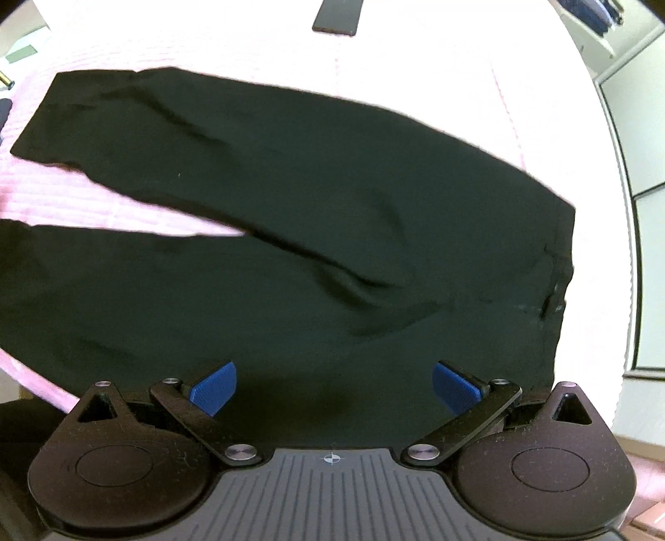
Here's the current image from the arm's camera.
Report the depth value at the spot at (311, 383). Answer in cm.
The distance between the lens and the spot at (311, 383) is 33 cm.
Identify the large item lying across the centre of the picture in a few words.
A pair of dark trousers
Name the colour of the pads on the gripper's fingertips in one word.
Blue
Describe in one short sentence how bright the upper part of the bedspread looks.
It is very bright and looks overexposed, almost white.
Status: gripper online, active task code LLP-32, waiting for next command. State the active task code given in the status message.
LLP-32
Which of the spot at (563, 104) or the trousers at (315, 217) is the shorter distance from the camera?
In the depth comparison of the spot at (563, 104) and the trousers at (315, 217), the closer one is the trousers at (315, 217).
